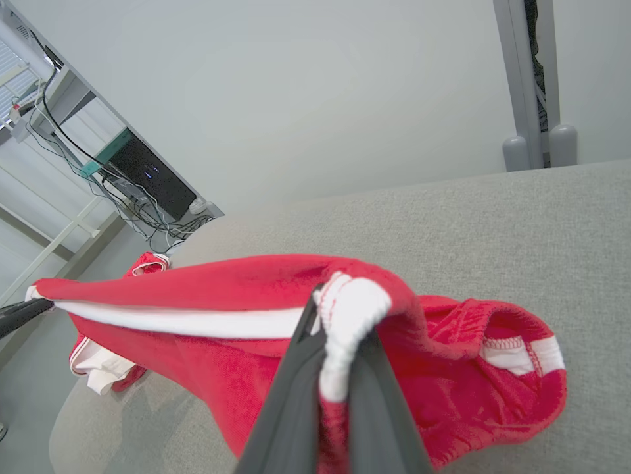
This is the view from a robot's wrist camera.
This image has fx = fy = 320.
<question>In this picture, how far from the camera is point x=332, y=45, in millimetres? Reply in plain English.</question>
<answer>The range from the camera to point x=332, y=45 is 574 millimetres.</answer>
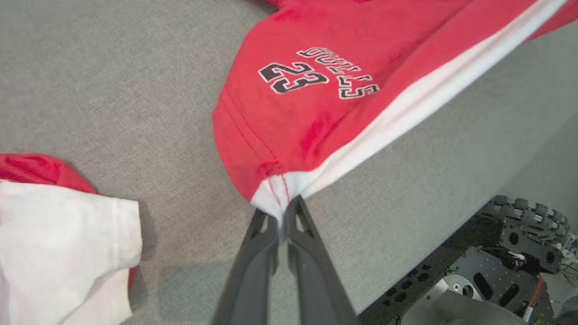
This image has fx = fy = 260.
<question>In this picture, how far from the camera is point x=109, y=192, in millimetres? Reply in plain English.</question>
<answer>The range from the camera to point x=109, y=192 is 201 millimetres.</answer>
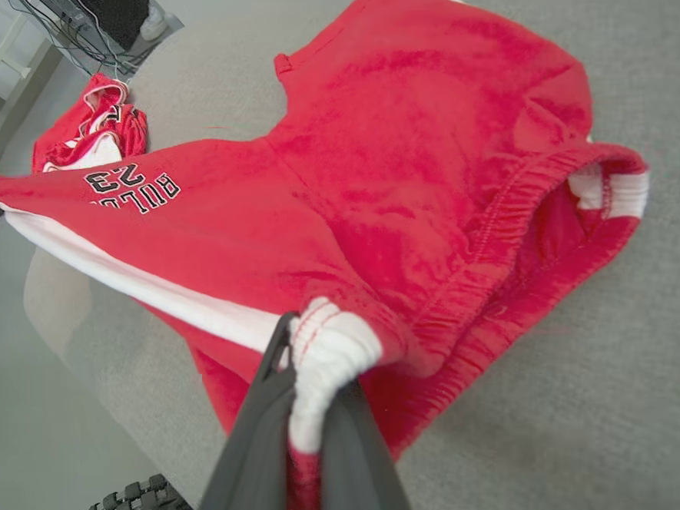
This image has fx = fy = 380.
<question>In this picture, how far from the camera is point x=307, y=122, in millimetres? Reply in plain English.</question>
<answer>The range from the camera to point x=307, y=122 is 270 millimetres.</answer>
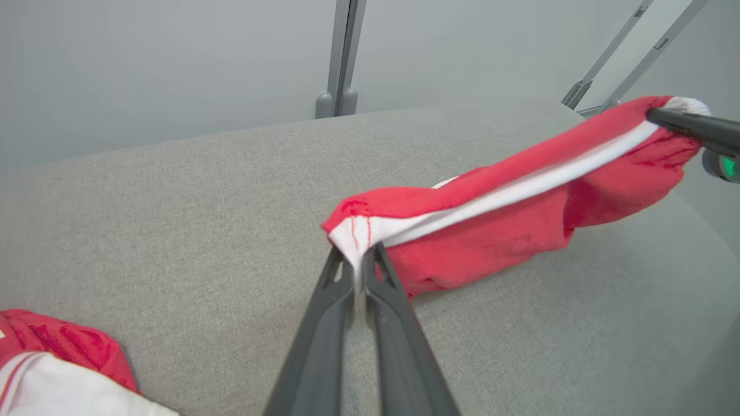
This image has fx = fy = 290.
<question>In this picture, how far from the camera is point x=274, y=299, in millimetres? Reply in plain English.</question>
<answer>The range from the camera to point x=274, y=299 is 238 millimetres.</answer>
